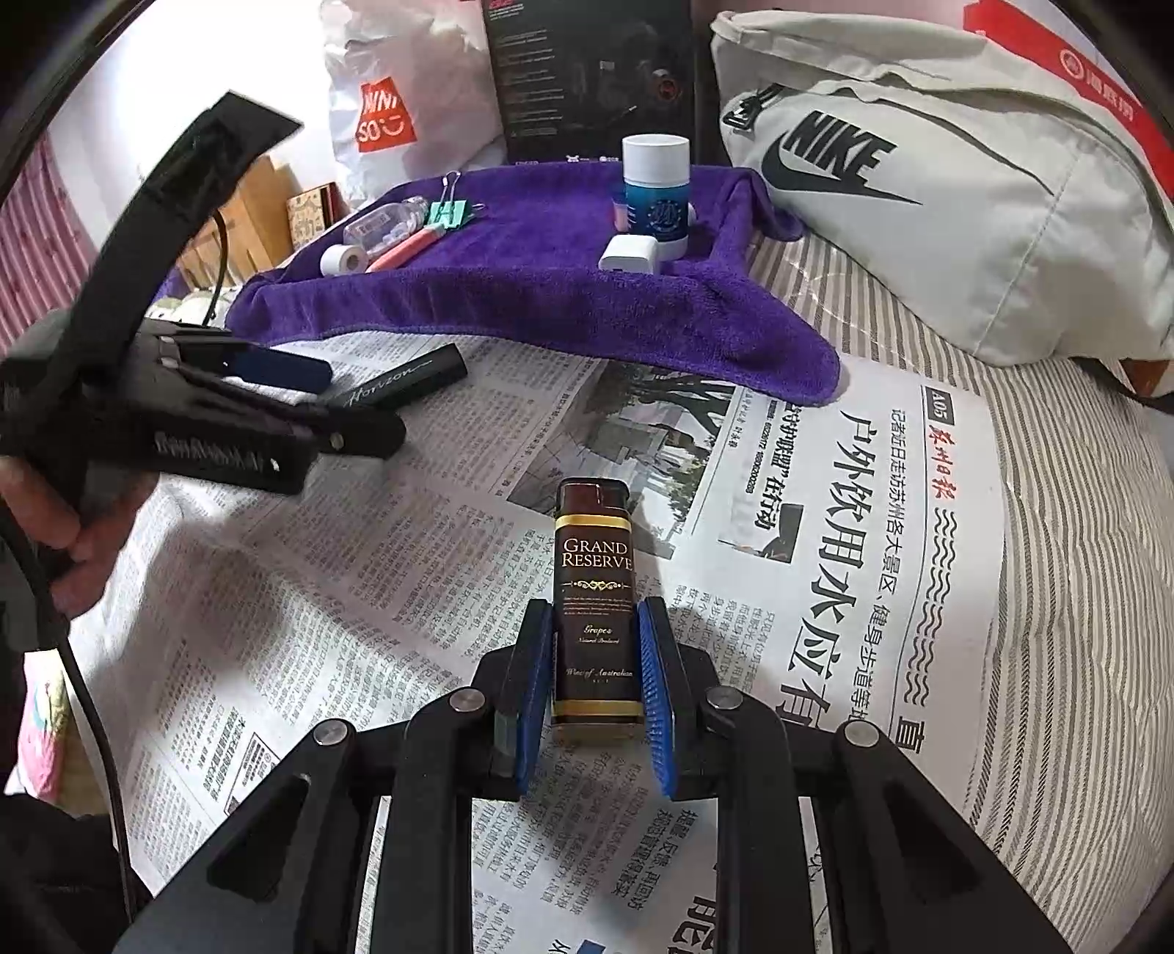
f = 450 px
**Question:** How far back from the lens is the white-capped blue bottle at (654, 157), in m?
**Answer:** 0.181 m.

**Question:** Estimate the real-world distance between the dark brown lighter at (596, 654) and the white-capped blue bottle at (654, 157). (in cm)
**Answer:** 22.7 cm.

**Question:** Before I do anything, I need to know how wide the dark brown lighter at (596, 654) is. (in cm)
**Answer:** 2.1 cm.

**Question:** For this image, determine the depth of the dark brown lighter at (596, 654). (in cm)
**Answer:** 10.9 cm.

